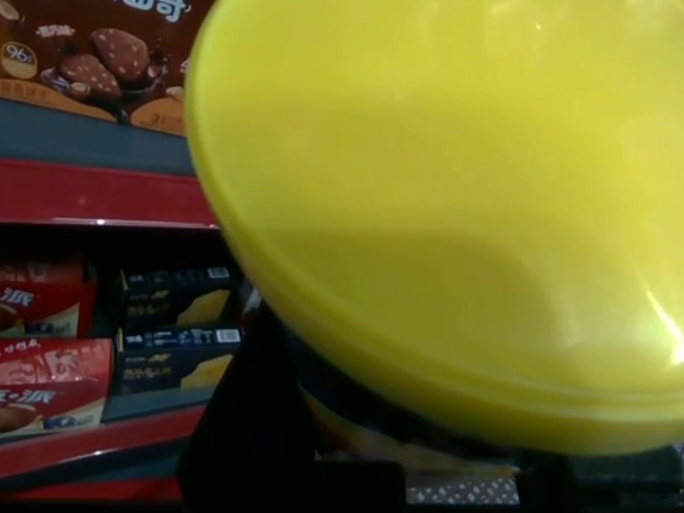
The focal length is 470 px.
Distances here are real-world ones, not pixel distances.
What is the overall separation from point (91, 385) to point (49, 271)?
156mm

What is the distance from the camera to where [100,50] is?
1.035ft

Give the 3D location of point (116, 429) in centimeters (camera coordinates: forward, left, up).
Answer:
(62.4, 28.9, -22.3)

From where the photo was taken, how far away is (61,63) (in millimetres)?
315

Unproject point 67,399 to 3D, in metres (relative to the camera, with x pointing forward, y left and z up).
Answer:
(0.548, 0.307, -0.161)

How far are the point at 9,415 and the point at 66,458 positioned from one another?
0.099 metres

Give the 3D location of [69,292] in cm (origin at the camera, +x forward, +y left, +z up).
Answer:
(60.9, 33.9, -4.6)

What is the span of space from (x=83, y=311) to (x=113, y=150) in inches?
14.93

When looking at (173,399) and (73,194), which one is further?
(173,399)

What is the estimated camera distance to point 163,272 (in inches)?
26.85

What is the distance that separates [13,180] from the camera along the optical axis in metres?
0.299

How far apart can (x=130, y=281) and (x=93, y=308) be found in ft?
0.188

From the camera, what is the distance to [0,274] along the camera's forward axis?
568mm

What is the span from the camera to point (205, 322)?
0.787 m

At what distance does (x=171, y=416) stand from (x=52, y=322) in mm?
199

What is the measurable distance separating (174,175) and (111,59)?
3.33 inches

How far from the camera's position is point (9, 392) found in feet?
1.659

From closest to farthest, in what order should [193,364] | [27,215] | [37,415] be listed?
[27,215], [37,415], [193,364]

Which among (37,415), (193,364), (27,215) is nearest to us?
(27,215)

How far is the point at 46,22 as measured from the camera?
0.296 meters

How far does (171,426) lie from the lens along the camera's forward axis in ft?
2.210

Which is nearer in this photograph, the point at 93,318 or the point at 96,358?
the point at 96,358

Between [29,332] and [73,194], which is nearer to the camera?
[73,194]
